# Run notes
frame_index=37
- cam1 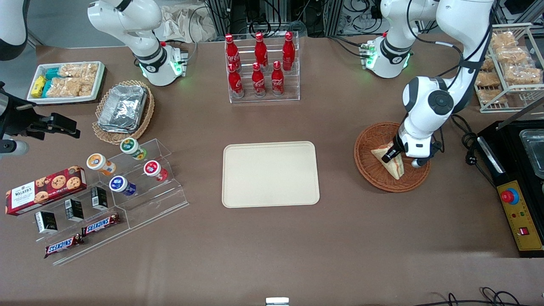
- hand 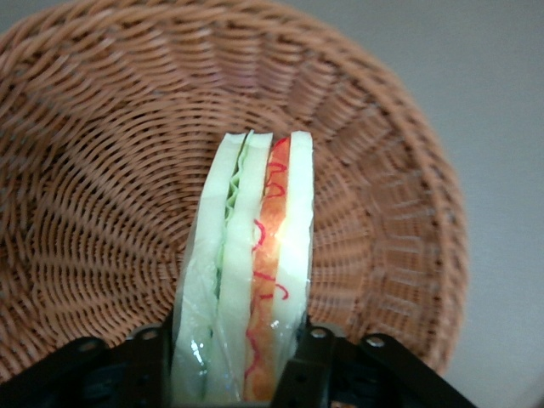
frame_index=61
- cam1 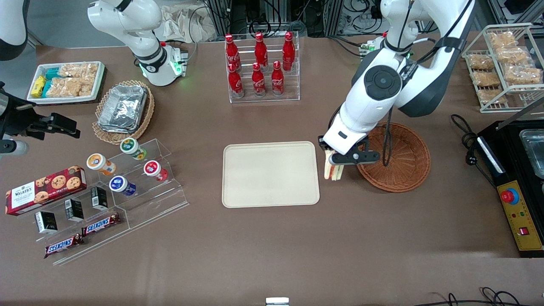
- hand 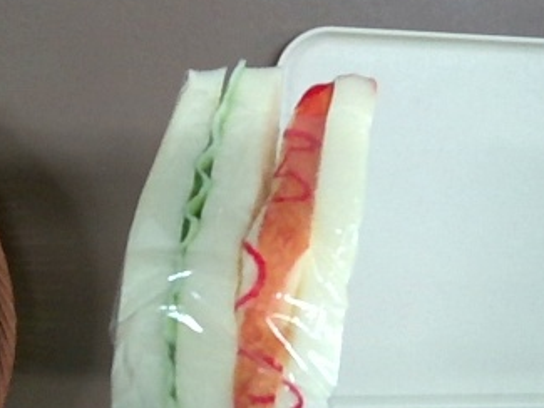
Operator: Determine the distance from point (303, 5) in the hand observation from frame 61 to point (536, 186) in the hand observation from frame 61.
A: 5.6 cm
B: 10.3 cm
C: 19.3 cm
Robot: C: 19.3 cm
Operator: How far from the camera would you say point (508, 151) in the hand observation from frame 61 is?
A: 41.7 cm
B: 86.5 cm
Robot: A: 41.7 cm
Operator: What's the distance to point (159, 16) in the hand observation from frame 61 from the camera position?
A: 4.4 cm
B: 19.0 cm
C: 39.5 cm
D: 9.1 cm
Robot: C: 39.5 cm
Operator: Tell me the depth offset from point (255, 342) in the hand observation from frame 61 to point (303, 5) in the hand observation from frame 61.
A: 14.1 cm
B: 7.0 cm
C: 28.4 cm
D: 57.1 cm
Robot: C: 28.4 cm
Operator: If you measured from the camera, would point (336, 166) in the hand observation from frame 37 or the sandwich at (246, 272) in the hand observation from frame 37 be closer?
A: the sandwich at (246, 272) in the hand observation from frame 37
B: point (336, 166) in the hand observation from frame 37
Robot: A: the sandwich at (246, 272) in the hand observation from frame 37
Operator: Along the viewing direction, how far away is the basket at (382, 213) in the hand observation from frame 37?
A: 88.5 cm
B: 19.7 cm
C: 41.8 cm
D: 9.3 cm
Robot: B: 19.7 cm
